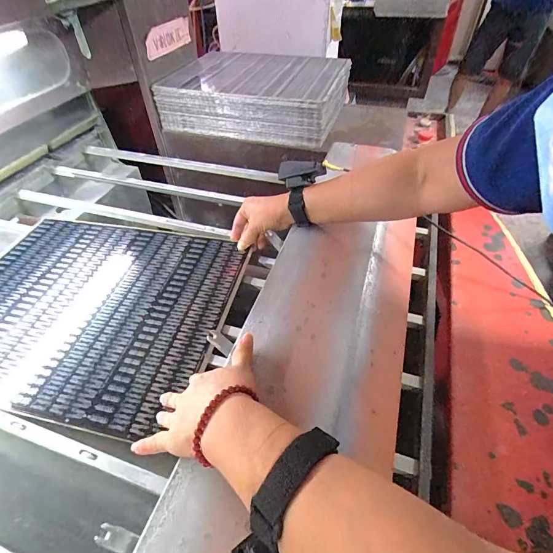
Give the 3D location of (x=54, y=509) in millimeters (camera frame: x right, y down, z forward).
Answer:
(-288, 303, 447)

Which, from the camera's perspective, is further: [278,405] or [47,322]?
[47,322]

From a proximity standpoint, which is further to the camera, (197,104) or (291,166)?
(197,104)

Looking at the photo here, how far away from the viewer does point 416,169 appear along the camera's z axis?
413 mm

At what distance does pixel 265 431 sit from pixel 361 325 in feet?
0.683

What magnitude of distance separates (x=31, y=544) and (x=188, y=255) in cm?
42.6

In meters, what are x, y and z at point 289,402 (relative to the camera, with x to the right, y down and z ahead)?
(0.014, 0.130, 0.355)

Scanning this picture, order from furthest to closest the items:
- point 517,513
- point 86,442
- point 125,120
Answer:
point 125,120 → point 86,442 → point 517,513

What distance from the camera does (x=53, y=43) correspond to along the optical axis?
0.686 metres

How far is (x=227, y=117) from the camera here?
2.802 ft

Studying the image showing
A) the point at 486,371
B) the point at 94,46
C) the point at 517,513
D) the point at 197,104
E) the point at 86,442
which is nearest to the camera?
the point at 517,513

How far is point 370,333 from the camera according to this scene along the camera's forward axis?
41.4cm

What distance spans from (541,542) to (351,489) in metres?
0.260

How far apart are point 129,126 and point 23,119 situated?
0.286 metres

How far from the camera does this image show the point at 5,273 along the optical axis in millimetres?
584

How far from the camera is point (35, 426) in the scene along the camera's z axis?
40.2 cm

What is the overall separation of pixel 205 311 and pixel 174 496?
249 millimetres

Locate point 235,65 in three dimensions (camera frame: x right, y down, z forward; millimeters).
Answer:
(-117, -594, 968)

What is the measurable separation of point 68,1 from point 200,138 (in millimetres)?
367

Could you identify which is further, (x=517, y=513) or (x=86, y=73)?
(x=86, y=73)

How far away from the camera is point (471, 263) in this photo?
1.826ft

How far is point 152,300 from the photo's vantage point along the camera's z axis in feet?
1.715

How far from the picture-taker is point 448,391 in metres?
0.414
